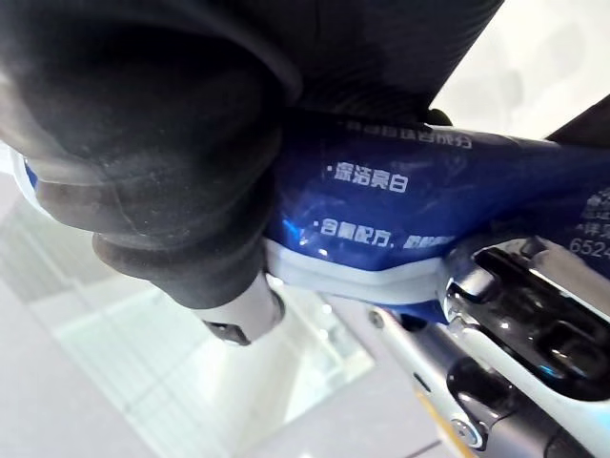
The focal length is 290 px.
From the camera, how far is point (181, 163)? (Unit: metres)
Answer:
0.052 metres or so.
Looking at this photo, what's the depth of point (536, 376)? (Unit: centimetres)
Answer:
Looks like 6.3 centimetres.
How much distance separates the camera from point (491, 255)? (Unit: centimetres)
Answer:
Depth: 6.8 centimetres.
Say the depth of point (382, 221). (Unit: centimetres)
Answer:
Around 7.5 centimetres.
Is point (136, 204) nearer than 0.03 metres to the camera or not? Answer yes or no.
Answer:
No
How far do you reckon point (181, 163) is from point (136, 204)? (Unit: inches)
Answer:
The distance is about 0.5 inches.
